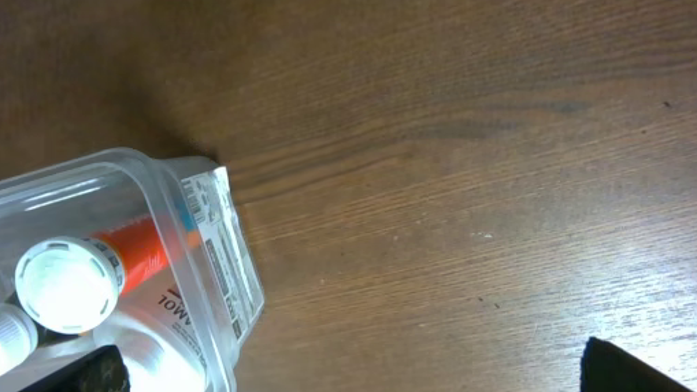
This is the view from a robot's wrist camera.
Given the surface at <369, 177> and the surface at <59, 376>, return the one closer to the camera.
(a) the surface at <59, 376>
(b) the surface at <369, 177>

a

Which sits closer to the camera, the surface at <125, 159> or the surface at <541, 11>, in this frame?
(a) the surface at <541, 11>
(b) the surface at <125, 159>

b

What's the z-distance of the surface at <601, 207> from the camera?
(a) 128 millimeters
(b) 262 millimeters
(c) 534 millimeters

b

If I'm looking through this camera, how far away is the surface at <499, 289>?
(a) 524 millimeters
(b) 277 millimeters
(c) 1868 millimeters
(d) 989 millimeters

b

